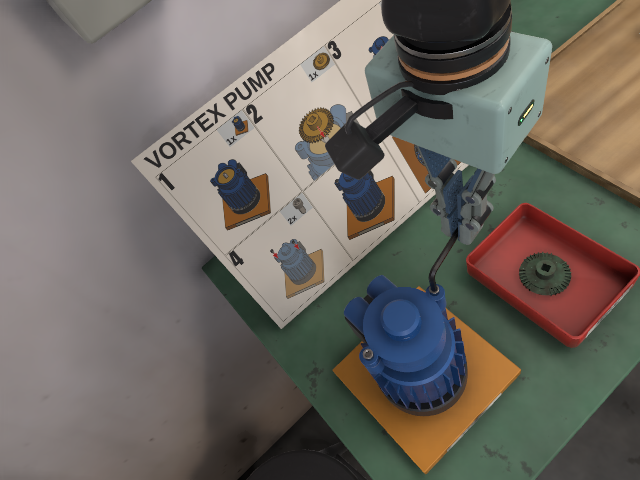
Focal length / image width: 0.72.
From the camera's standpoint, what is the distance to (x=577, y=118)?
2.271ft

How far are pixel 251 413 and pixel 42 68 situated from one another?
95.0 cm

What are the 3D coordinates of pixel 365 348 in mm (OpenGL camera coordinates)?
(43, -102, -438)

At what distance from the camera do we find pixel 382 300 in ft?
1.50

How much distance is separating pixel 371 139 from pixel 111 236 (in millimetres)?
484

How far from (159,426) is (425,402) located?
0.67m

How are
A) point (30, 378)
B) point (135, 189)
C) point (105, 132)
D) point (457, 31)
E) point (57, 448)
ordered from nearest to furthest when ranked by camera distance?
point (457, 31) < point (105, 132) < point (135, 189) < point (30, 378) < point (57, 448)

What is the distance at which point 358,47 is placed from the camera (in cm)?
60.7

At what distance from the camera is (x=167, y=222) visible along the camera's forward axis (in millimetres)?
684

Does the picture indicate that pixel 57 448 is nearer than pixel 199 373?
Yes

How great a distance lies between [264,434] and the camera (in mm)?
1308

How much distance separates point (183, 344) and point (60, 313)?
25.3 cm

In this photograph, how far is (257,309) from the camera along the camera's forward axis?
27.52 inches

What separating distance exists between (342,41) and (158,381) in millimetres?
681

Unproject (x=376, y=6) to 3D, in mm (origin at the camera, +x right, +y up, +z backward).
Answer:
(73, 303, -603)

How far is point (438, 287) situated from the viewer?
0.44 m

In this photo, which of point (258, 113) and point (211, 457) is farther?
point (211, 457)

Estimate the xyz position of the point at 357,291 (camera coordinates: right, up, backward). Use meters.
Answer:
(0.054, -0.074, -0.665)

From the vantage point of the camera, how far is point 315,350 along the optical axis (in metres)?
0.64

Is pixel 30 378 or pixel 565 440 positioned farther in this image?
pixel 30 378

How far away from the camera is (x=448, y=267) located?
25.31 inches

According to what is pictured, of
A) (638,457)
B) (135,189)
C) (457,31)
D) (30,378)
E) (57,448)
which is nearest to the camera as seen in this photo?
(457,31)

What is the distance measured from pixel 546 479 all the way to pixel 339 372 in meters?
0.88
